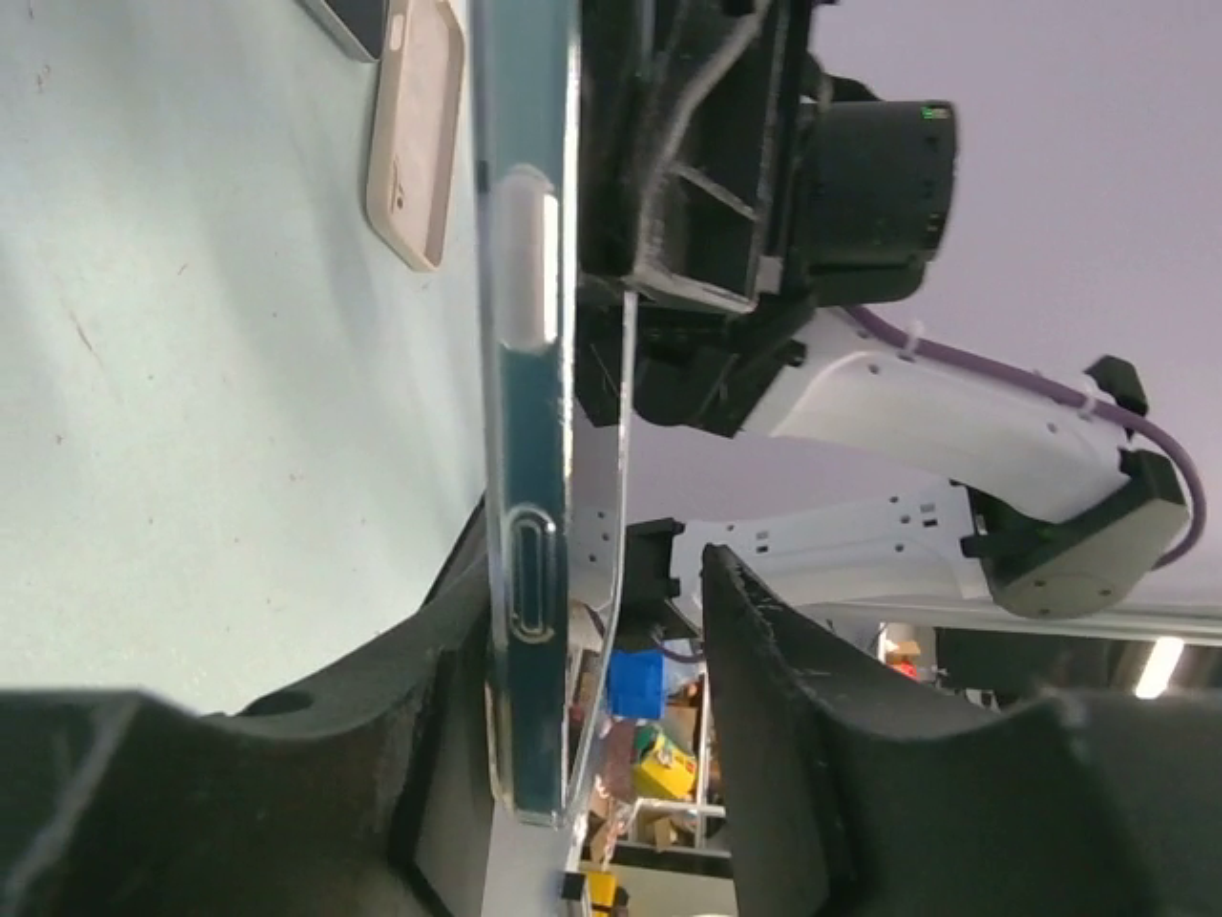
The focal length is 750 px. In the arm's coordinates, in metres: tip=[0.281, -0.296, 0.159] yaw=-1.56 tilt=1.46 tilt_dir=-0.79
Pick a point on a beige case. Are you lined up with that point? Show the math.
Beige case: at (426, 48)
Where the gripper would land, going straight down: left of the picture
Error right in the picture ≈ 0.257 m
Error up in the picture ≈ 0.213 m
Picture right, in the arm's axes = (cos(yaw), sin(yaw)) = (cos(-1.56), sin(-1.56)) = (0.011, -1.000)
Picture up, in the arm's axes = (-sin(yaw), cos(yaw)) = (1.000, 0.011)
Move = error right × picture right + error up × picture up = 0.257 × (0.011, -1.000) + 0.213 × (1.000, 0.011) = (0.216, -0.255) m
Target = tip + move = (0.281, -0.296) + (0.216, -0.255) = (0.497, -0.551) m
Distance to move = √(0.216² + (-0.255)²) = 0.334 m
Lined up (within 0.02 m)? 0.334 ≥ 0.02, so no
